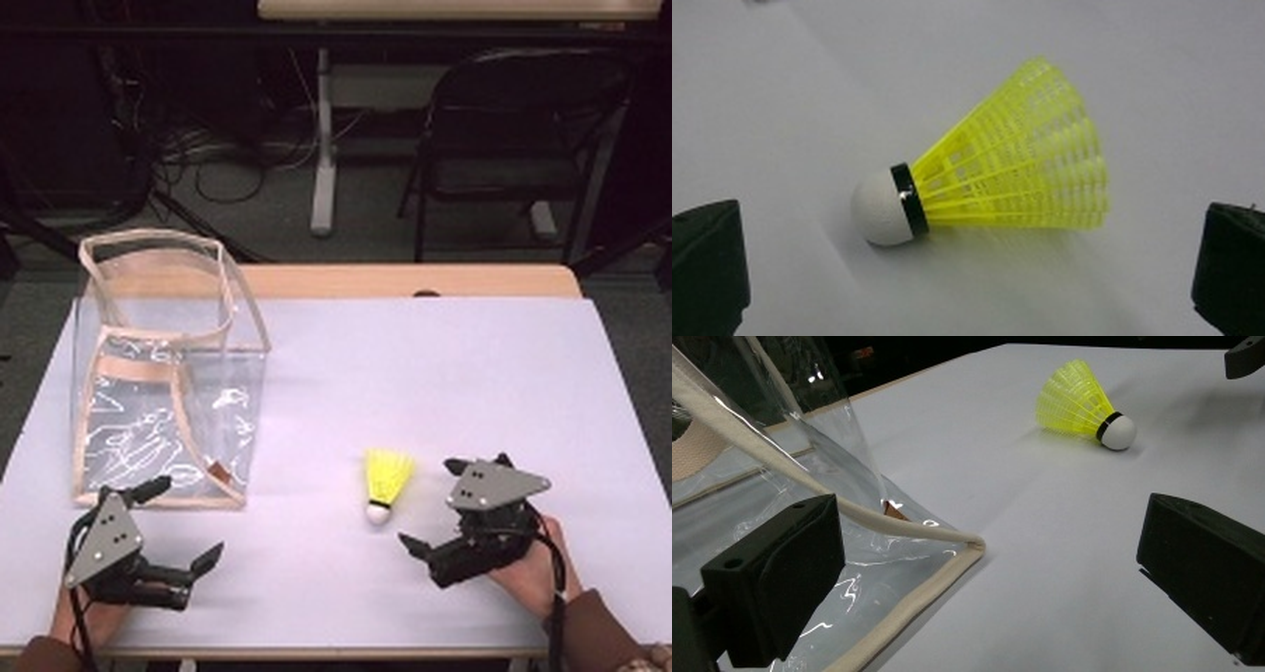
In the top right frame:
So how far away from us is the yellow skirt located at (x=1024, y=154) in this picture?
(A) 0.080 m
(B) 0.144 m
(B)
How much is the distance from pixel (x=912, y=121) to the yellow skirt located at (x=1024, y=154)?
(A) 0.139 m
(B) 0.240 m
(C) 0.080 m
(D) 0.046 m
(C)
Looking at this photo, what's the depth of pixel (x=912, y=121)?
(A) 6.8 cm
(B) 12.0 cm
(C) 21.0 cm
(C)
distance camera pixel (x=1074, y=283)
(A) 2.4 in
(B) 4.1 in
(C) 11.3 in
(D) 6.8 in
(D)
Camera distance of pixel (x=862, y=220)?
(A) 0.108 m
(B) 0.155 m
(B)
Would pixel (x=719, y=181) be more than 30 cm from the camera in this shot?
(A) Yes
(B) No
(B)
